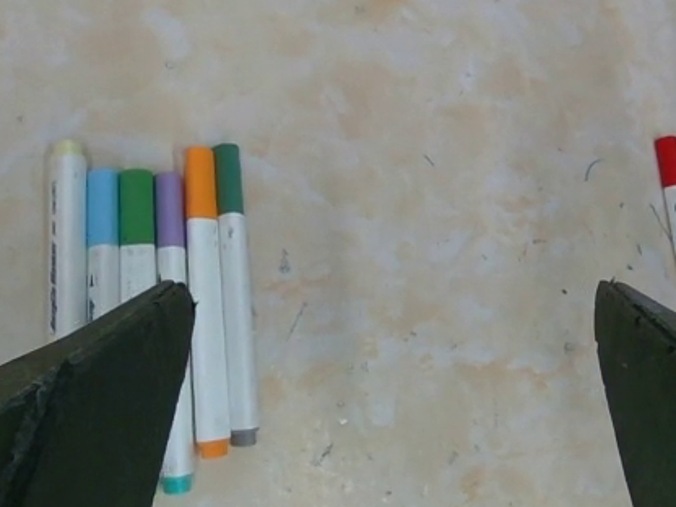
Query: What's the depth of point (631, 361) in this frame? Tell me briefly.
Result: Around 12.3 cm.
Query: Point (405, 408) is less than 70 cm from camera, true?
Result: yes
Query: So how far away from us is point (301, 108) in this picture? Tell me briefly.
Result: That's 32.2 cm.
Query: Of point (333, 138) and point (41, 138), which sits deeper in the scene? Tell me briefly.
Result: Point (333, 138), it's more distant.
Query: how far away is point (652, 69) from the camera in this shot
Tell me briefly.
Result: Close to 41.4 cm.
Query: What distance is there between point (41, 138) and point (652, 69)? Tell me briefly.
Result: ~34.4 cm
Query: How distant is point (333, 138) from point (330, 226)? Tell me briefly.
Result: About 4.2 cm.
